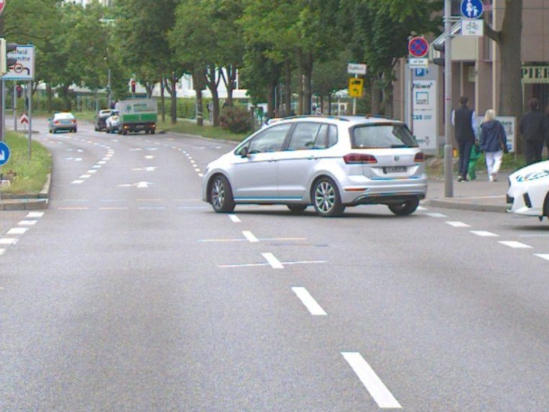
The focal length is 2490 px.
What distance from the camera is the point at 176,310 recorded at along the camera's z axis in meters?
19.3

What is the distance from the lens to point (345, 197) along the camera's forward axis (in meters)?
38.8

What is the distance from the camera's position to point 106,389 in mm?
13861

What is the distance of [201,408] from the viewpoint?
13112mm

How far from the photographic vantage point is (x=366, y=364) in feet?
51.1

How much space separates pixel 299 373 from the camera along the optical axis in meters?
15.0
